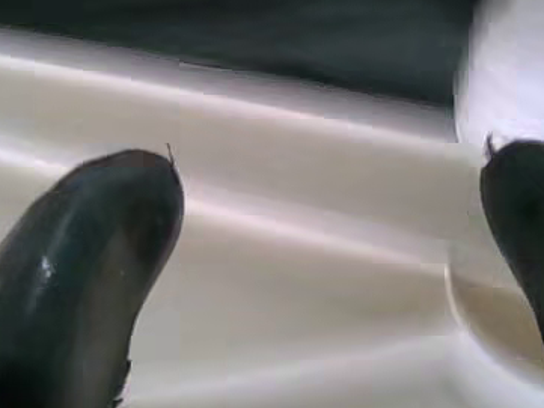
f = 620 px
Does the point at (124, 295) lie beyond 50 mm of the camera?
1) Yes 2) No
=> 1) Yes
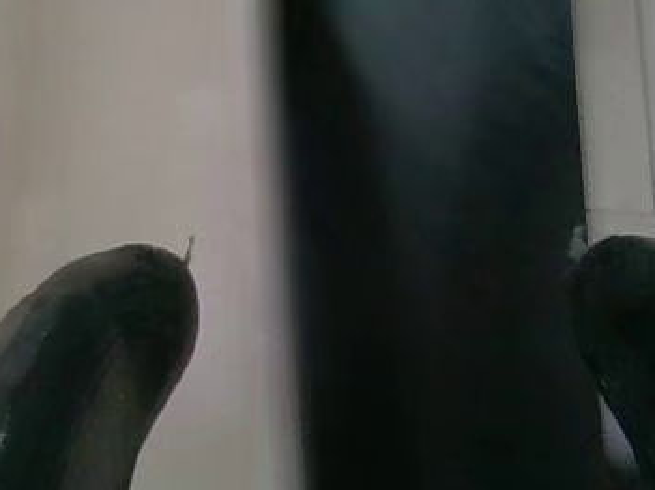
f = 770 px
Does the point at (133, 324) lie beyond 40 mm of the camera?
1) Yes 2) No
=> 1) Yes
